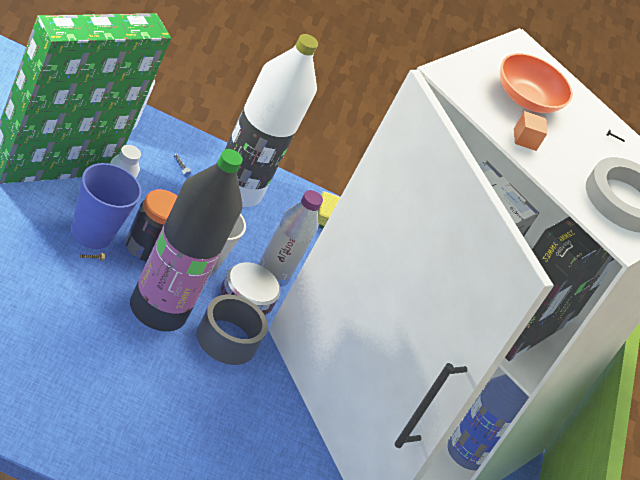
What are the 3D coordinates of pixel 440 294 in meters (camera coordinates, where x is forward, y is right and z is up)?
(2.327, 0.154, -0.070)

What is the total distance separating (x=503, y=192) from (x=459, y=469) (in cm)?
45.3

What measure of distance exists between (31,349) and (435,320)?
0.565 meters

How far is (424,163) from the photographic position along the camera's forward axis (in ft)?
7.684

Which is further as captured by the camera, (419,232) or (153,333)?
(153,333)

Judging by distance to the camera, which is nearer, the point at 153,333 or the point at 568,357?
the point at 568,357

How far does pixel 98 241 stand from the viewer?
2659 millimetres

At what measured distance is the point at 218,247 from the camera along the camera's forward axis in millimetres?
2512

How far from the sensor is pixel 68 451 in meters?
2.394

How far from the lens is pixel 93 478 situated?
2.378 metres

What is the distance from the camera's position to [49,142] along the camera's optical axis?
267.1 cm

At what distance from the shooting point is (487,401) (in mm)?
2569

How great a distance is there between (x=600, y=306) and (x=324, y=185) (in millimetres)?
1940

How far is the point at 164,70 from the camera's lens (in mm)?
4261

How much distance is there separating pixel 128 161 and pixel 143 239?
124 mm

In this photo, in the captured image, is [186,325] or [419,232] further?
[186,325]

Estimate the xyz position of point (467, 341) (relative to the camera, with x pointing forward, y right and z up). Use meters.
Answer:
(2.285, 0.185, -0.127)
